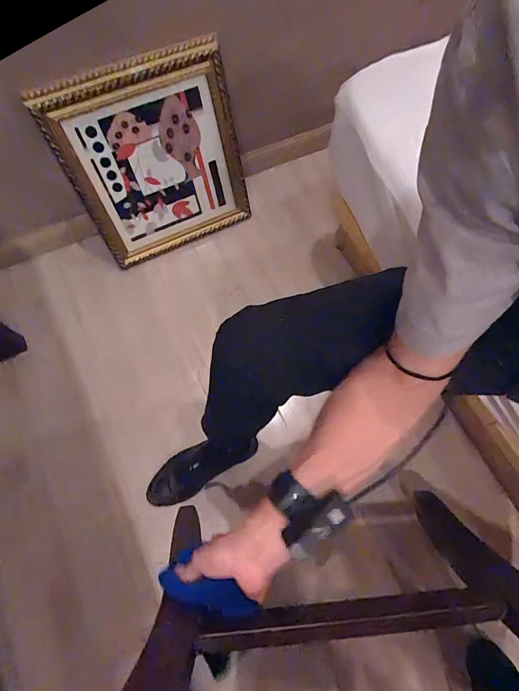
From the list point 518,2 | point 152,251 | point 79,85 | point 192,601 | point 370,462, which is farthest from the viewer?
point 152,251

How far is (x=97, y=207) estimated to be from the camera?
94.7cm

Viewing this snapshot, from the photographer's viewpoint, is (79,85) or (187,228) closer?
(79,85)

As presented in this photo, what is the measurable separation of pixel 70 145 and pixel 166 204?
0.960ft

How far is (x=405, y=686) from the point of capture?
717mm

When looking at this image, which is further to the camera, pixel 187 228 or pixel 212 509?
pixel 187 228

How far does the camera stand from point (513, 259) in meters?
0.220

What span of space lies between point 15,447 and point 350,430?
810mm

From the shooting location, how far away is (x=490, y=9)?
0.523ft

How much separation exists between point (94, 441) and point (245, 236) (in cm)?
78.1

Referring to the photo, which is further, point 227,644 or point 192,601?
point 192,601

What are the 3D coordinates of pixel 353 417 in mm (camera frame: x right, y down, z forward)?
(97, 74, 371)

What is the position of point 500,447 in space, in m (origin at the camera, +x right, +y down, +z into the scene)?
(0.438, 0.185, 0.658)

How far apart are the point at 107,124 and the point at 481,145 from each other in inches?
34.48

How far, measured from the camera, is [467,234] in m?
0.230

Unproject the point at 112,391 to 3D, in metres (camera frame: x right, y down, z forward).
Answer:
(-0.377, 0.117, 0.927)

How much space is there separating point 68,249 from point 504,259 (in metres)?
1.057

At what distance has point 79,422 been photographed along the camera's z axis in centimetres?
89.2

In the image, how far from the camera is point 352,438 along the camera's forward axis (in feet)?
1.223

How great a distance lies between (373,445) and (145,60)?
2.924 feet

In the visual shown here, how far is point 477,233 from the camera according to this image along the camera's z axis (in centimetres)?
22.5

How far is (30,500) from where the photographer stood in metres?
0.831

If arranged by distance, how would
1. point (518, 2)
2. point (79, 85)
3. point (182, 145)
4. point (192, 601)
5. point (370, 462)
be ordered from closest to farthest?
point (518, 2)
point (370, 462)
point (192, 601)
point (79, 85)
point (182, 145)
